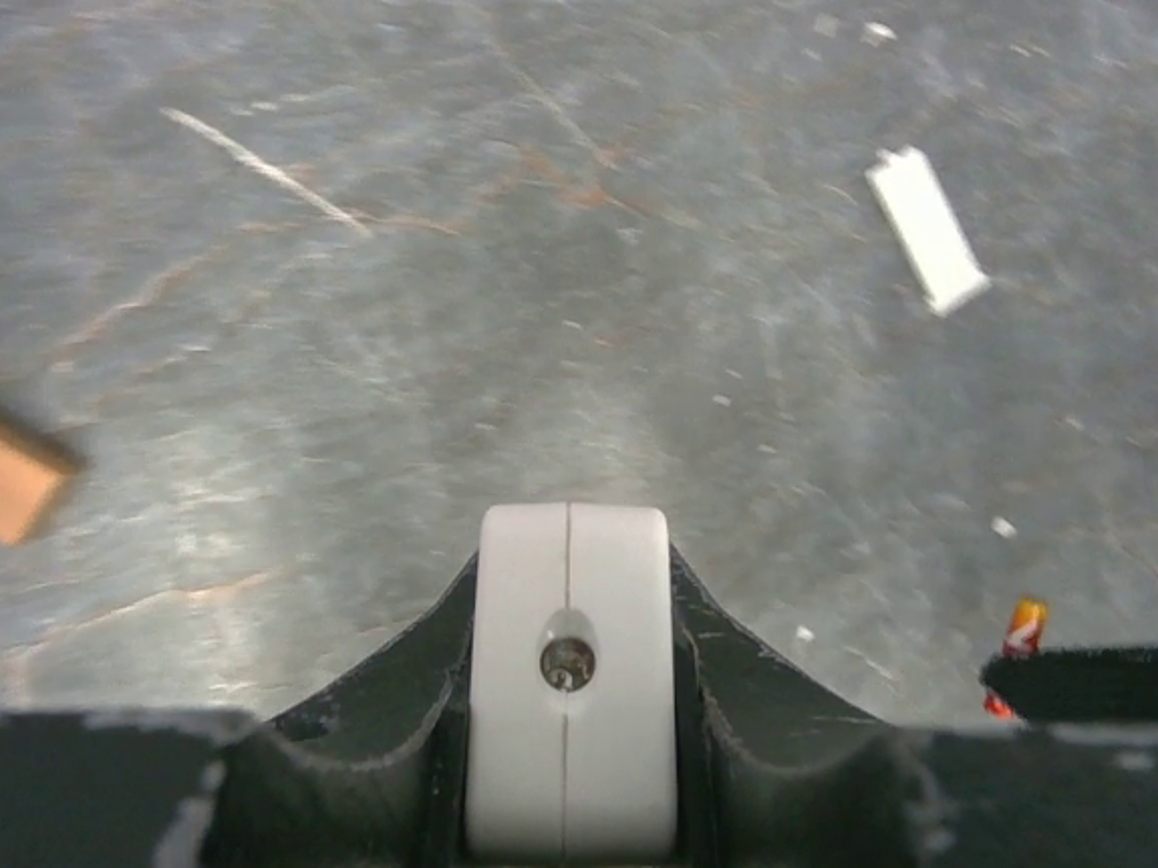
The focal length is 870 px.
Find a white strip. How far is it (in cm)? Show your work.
Pixel: (907, 184)
Edge pixels: (888, 153), (963, 302)
Size in the image = √((963 - 888)² + (302 - 153)²) = 167 px
Real size ≈ 6.6 cm
Depth = focal length × real size / size in the image = 870 × 6.6 / 167 = 34.4 cm
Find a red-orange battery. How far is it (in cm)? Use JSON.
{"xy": [1032, 615], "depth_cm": 29.0}
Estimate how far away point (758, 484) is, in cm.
32.8
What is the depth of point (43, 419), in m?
0.265
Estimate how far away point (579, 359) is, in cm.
30.7
